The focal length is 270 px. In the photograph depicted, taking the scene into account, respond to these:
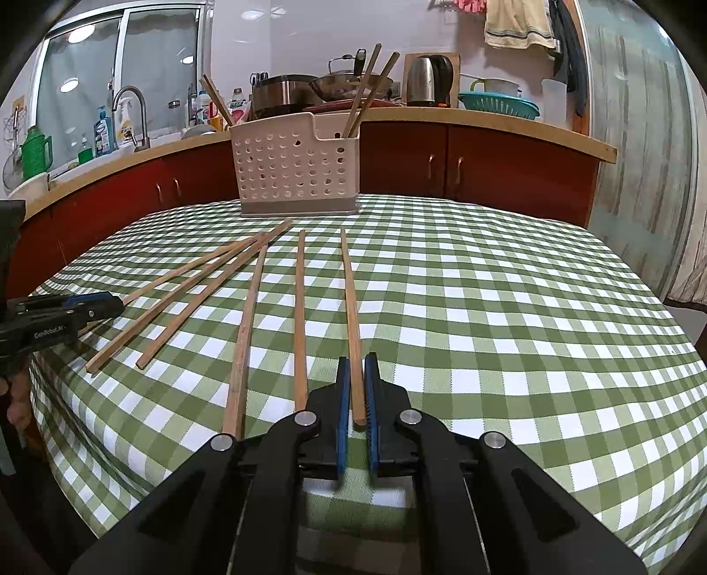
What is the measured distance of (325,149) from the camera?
12.16 inches

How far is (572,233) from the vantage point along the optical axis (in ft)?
1.09

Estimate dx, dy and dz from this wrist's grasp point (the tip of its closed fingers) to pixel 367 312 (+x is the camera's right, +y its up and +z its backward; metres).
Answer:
(0.006, 0.027, -0.044)

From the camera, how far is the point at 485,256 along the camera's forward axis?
0.801 feet

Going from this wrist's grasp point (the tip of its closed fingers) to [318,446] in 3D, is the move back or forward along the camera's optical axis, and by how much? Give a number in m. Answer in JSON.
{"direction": "back", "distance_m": 0.058}

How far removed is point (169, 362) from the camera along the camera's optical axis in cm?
13.4

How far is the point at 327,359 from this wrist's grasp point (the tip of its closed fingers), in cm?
2.0

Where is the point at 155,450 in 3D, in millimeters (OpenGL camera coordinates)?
(-93, -70, -85)

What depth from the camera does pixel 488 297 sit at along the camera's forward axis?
185mm

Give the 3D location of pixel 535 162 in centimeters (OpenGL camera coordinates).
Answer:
(39.4, 29.8, -44.3)

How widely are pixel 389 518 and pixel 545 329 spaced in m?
0.15

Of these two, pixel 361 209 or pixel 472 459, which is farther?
pixel 361 209

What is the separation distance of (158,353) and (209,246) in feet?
0.60

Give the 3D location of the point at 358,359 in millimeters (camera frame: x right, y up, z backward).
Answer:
(1, -31, -136)

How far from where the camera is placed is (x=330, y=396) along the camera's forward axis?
3.72 inches

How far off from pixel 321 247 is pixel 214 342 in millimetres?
149

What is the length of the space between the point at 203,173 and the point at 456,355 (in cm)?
94.3

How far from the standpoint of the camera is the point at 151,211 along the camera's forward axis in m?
0.62

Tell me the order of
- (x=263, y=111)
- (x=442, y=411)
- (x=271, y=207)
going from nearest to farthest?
(x=442, y=411) → (x=271, y=207) → (x=263, y=111)

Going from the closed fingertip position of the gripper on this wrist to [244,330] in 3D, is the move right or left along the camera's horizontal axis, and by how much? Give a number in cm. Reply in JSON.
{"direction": "left", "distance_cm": 6.8}

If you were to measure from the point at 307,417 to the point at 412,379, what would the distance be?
0.06 meters

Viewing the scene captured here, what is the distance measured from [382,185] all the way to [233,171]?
1.829 feet

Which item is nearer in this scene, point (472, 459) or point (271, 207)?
point (472, 459)

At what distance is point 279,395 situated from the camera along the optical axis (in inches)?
4.79

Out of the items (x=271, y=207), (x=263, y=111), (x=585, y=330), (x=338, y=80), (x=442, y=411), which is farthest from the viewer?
(x=263, y=111)

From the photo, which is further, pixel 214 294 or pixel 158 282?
pixel 158 282

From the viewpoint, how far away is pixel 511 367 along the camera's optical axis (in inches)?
5.01
